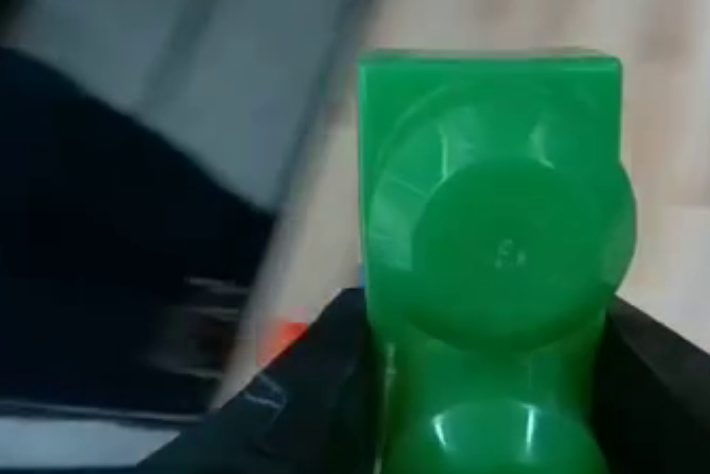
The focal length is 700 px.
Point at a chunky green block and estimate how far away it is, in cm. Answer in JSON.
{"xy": [495, 186], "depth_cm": 7.3}
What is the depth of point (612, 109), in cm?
8.0
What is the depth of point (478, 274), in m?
0.074
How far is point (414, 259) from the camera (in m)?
0.074
